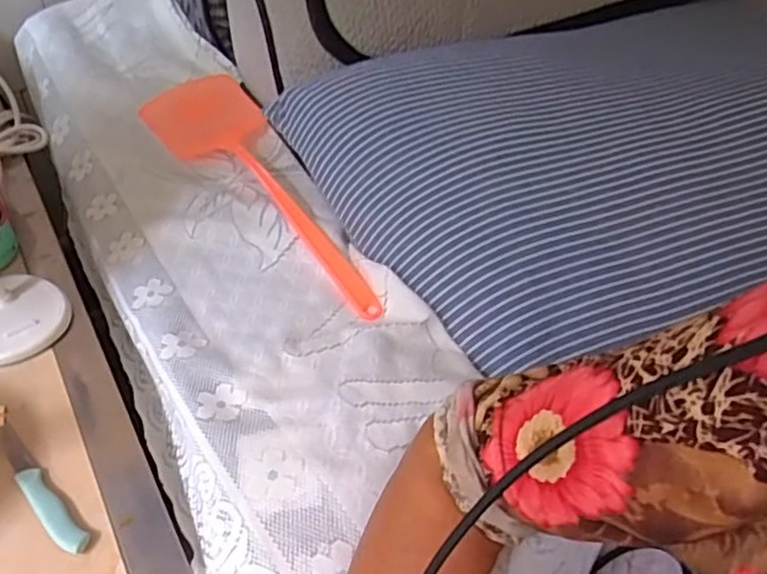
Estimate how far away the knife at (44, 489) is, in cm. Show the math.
Edges: (0, 433), (83, 554)
True span across the line of sight ≈ 10.9 cm
Apparent span = √((83 - 0)² + (554 - 433)²) = 147 px
Focal length ≈ 660 px
Distance from the camera = focal length · true span / apparent span = 660 · 10.9 / 147 = 48.9 cm
